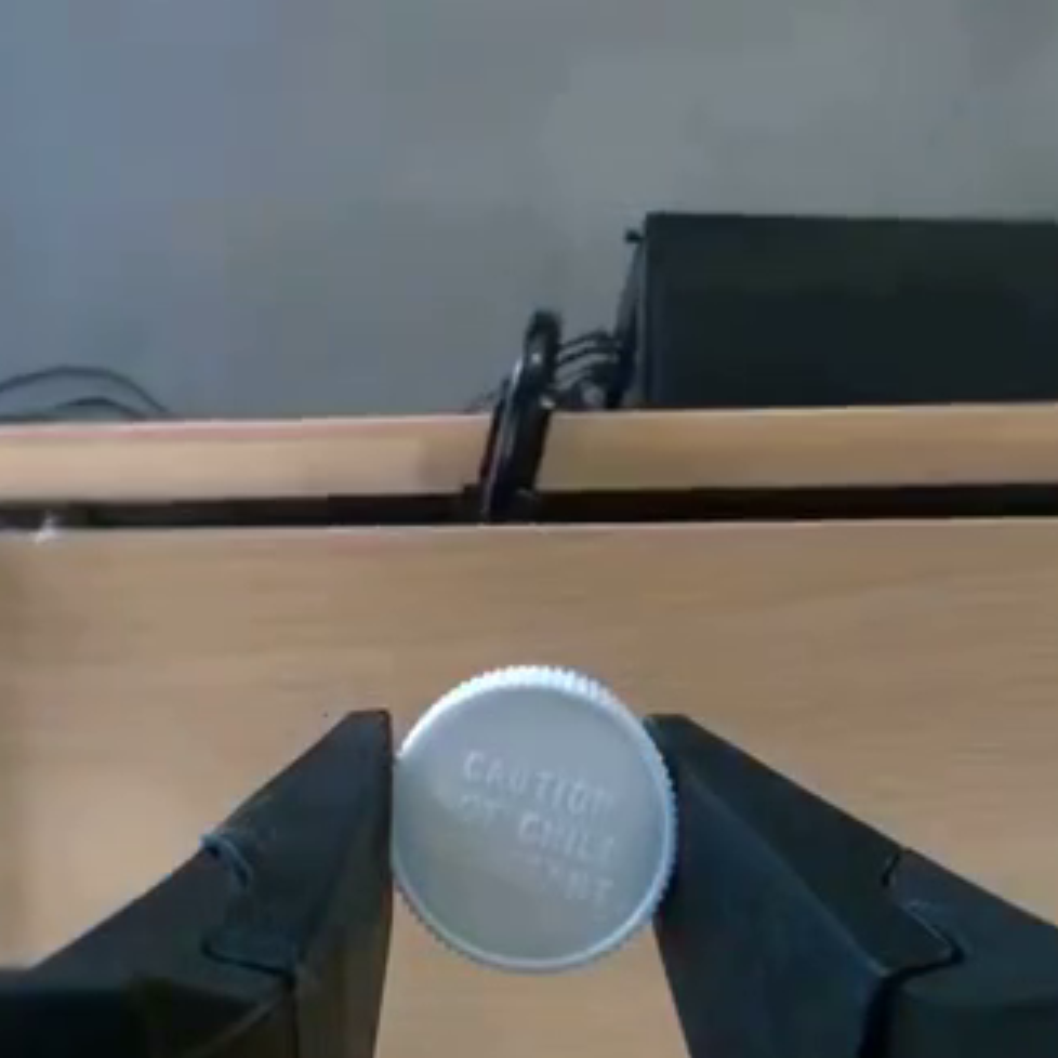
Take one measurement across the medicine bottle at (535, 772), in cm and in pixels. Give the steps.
Real size: about 2.7 cm
Endpoints: (535, 666), (535, 968)
Apparent size = 968 - 666 = 302 px
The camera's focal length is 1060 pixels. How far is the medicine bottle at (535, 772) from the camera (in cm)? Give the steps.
Depth = focal length * real size / apparent size = 1060 * 2.7 / 302 = 9.5 cm
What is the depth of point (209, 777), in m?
0.190
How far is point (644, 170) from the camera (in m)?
1.145
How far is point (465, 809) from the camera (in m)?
0.096
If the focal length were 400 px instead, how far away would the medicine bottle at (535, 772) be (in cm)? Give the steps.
Depth = focal length * real size / apparent size = 400 * 2.7 / 302 = 3.6 cm
